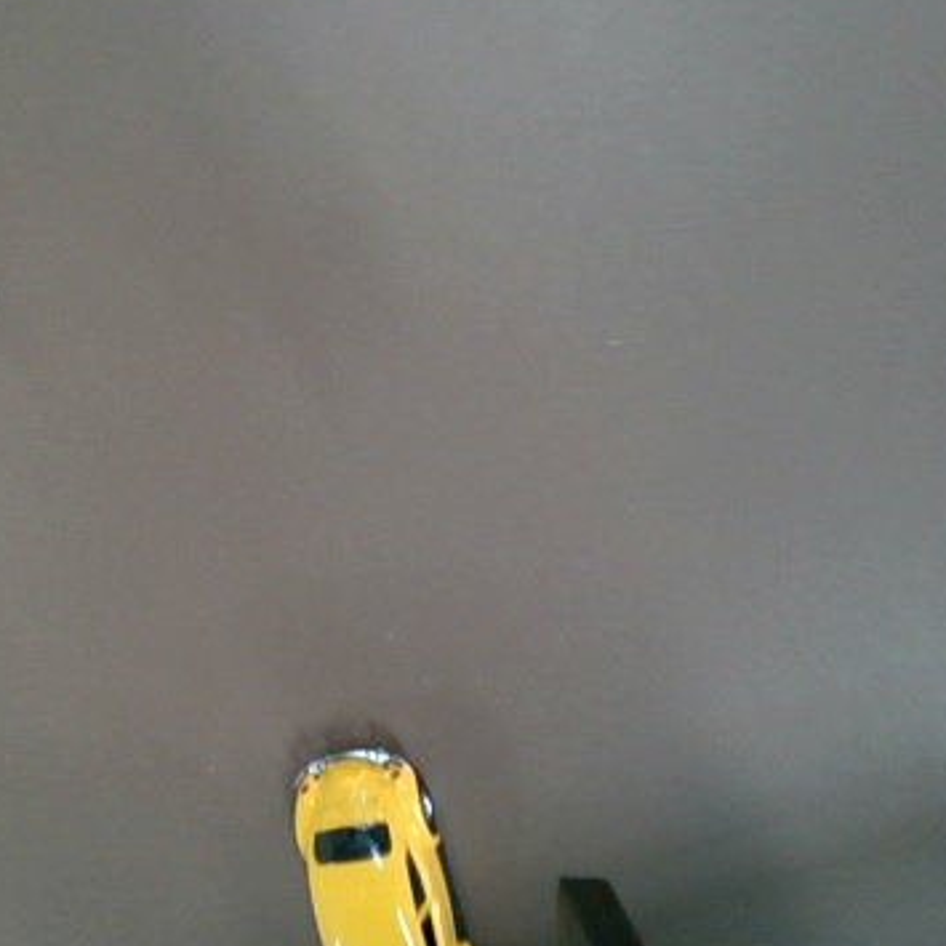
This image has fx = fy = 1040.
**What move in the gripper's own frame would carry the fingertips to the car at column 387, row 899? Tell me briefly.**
1.2in right, 3.1in down and 6.2in forward in the gripper frame.

